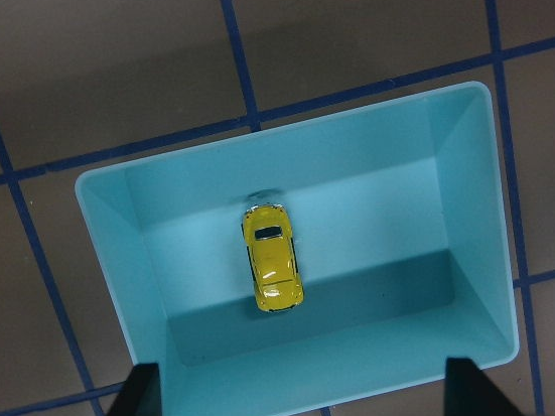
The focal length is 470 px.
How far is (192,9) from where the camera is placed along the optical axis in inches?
16.55

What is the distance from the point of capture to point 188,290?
0.478 metres

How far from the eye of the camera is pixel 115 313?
1.573 ft

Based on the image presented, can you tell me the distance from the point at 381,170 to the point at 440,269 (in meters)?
0.125

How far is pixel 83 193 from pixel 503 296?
35.5 centimetres

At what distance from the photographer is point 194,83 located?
0.434 metres

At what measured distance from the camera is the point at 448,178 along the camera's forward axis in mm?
445

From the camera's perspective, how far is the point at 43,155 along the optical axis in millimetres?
441

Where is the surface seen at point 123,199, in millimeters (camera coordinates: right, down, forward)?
(-144, -8, 432)

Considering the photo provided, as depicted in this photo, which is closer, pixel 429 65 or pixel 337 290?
pixel 429 65

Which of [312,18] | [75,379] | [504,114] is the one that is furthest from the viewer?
[75,379]

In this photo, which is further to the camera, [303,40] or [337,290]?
[337,290]

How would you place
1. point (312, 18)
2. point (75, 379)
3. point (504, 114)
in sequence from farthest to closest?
point (75, 379) → point (504, 114) → point (312, 18)

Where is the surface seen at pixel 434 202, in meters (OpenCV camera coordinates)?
(0.158, -0.005, 0.473)

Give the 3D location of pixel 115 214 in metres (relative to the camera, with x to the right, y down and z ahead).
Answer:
(-0.142, 0.005, 0.406)

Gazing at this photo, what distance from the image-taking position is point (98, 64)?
426mm

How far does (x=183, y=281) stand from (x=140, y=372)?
344mm

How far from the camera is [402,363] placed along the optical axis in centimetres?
43.3

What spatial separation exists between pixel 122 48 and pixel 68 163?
121 mm

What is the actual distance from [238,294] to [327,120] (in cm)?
20.8

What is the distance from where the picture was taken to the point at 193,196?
455 mm

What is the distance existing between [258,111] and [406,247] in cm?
20.4
